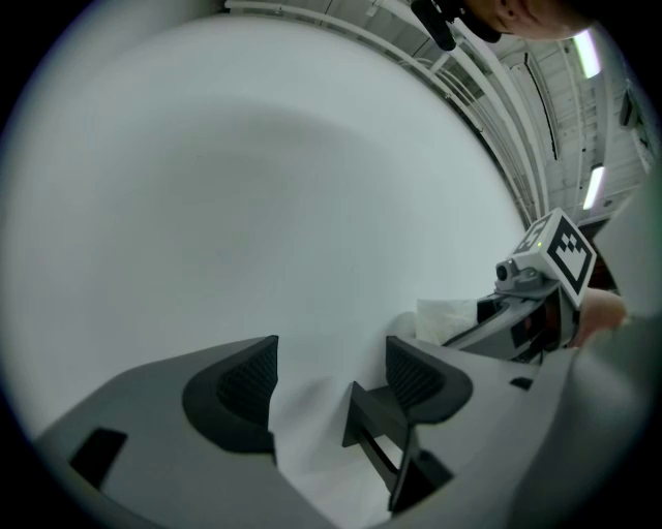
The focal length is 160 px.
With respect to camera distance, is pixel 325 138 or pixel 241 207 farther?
pixel 325 138

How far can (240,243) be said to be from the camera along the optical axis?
0.112 metres

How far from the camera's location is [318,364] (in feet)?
0.401

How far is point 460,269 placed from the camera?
21.7cm

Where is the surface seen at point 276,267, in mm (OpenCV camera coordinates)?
(-45, 3, 121)

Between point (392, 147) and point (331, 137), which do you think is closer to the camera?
point (331, 137)

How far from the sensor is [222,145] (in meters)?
0.111

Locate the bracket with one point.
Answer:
(381, 438)

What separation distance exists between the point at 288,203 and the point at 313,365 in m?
0.145

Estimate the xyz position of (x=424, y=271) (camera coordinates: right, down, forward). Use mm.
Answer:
(120, 10, 187)

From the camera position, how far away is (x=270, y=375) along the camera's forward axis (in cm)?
7.6

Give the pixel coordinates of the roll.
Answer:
[444,315]

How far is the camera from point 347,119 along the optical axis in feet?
0.585

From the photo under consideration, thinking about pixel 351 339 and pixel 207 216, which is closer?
pixel 207 216

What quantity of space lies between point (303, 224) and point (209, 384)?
4.90 inches

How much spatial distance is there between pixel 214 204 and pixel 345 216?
0.392 feet

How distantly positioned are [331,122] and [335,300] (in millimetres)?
223

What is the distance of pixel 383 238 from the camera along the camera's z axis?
16.7 centimetres

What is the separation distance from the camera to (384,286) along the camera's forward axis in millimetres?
158
